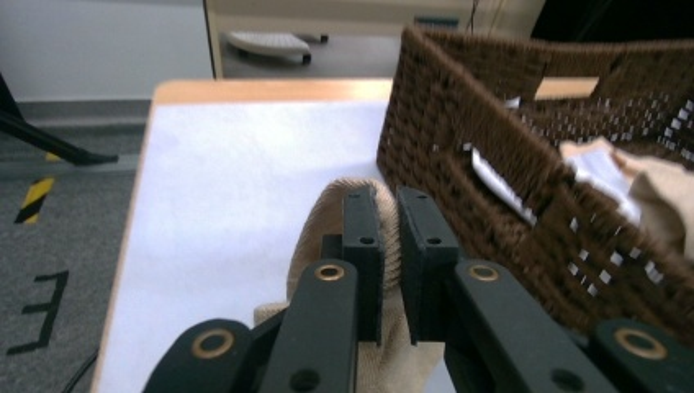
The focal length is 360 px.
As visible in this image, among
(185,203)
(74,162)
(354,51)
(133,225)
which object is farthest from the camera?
(354,51)

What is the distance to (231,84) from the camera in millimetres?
447

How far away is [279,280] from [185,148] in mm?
169

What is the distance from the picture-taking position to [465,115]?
0.672 ft

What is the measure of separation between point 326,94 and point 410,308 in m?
0.402

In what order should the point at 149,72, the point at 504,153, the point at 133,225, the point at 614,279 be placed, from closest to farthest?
1. the point at 614,279
2. the point at 504,153
3. the point at 133,225
4. the point at 149,72

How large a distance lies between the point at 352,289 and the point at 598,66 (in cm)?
38.5

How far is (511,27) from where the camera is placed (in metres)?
1.606

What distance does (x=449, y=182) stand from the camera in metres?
0.232

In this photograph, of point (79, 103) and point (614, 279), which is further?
point (79, 103)

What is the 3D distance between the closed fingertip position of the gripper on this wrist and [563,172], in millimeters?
90

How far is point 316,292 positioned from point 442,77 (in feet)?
0.632

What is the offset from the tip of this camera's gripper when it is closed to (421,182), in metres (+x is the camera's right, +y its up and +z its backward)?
(0.045, 0.018, -0.151)

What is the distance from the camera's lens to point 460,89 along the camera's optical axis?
0.678 feet

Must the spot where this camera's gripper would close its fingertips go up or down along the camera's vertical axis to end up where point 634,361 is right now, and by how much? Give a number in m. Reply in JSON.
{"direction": "down", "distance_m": 0.017}

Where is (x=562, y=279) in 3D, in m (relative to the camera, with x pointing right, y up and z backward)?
(0.096, -0.037, -0.159)

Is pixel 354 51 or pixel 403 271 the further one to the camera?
pixel 354 51

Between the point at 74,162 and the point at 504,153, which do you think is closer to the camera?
the point at 504,153

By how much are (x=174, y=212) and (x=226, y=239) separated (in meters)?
0.050

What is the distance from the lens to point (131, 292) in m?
0.218

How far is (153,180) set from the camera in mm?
290

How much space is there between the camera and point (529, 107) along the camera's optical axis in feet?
1.115

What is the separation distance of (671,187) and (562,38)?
4.811 ft

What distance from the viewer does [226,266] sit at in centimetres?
24.0

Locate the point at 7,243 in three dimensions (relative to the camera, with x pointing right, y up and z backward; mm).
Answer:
(-939, -128, -974)

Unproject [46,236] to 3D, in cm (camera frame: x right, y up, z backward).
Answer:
(-85.7, -11.4, -100.3)

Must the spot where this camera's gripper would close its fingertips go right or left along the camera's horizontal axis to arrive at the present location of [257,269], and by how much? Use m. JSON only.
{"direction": "left", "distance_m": 0.071}
